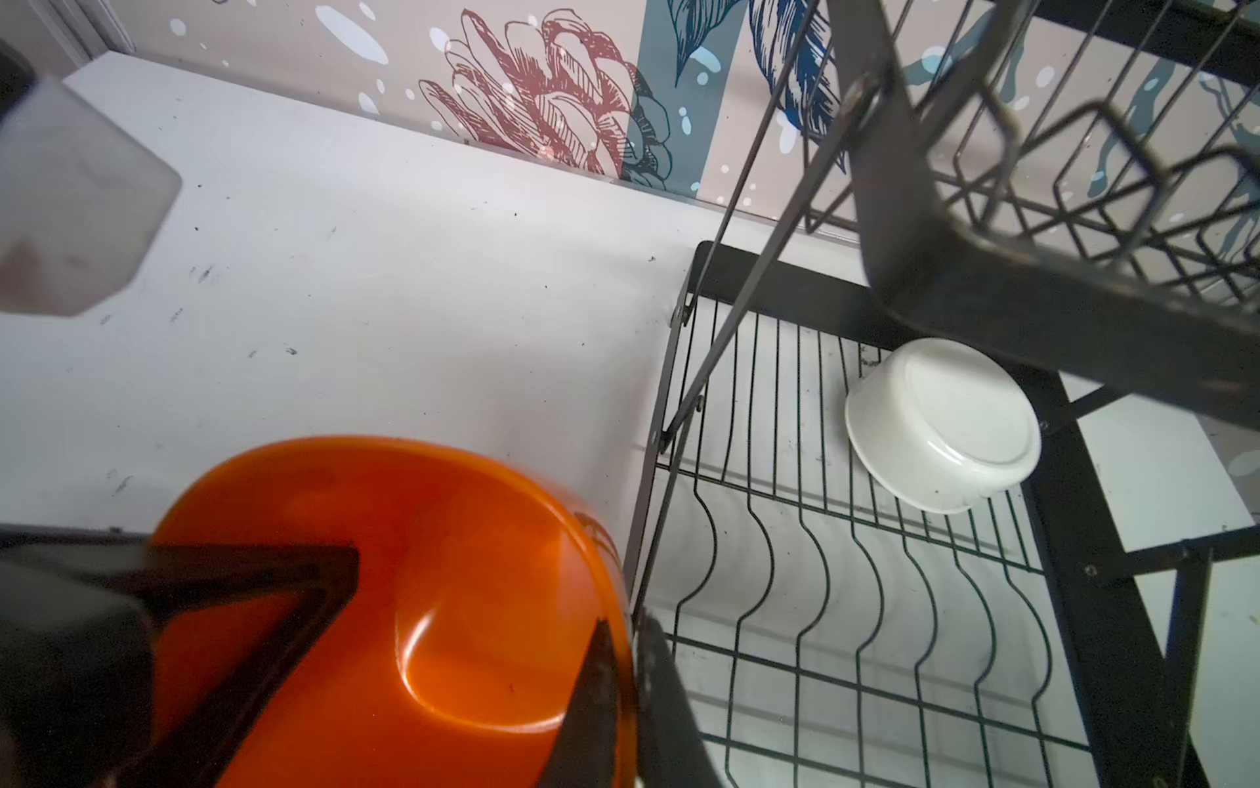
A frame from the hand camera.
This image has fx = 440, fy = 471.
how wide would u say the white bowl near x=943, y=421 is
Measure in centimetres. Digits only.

11.2

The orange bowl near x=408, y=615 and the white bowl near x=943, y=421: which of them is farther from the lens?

white bowl

